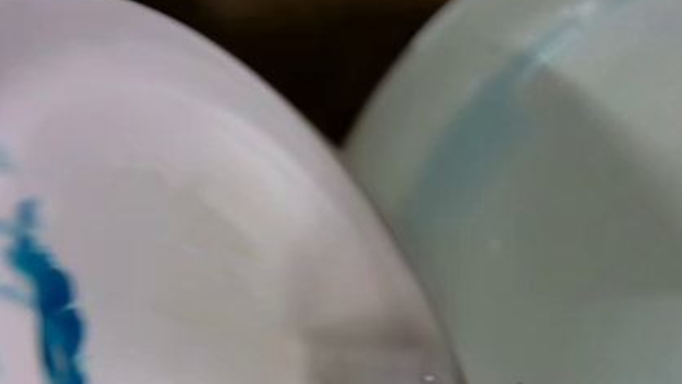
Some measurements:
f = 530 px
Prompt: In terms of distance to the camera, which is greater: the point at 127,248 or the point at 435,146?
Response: point at 127,248

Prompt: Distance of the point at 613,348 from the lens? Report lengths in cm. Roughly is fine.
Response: 12

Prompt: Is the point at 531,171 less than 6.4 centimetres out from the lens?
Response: No.

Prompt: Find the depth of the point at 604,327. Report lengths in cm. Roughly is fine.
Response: 12

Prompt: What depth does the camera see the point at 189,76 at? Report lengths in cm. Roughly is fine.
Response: 13

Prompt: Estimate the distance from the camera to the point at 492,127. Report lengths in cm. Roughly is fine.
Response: 12

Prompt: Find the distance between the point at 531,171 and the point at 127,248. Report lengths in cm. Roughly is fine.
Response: 10

